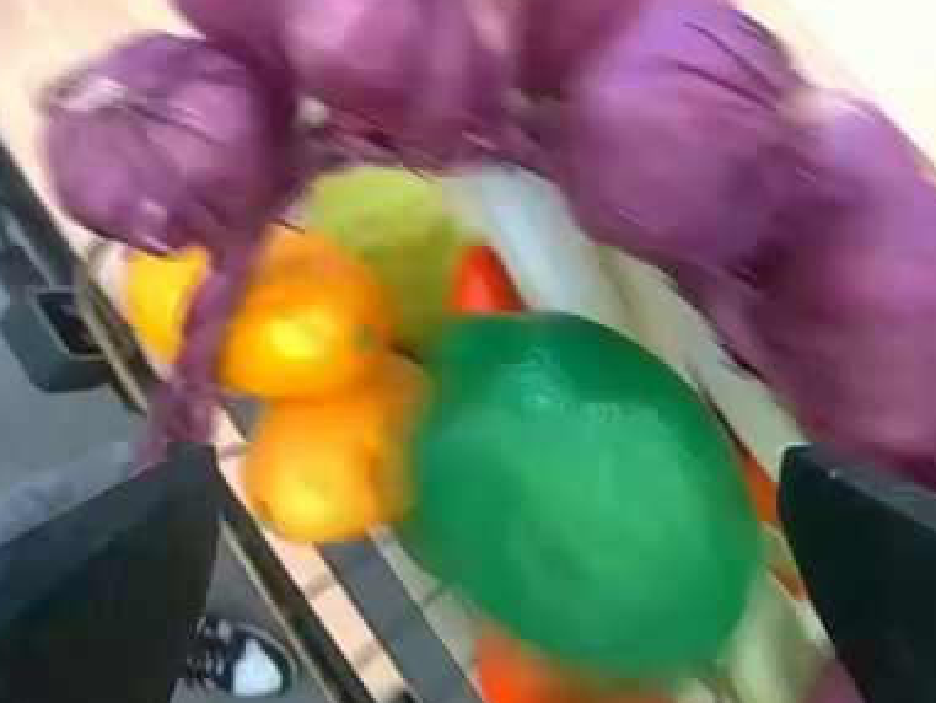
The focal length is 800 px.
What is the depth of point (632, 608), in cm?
15.8
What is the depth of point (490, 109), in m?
0.165
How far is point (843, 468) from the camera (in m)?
0.097
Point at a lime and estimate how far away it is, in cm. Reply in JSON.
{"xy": [578, 490], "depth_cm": 16.0}
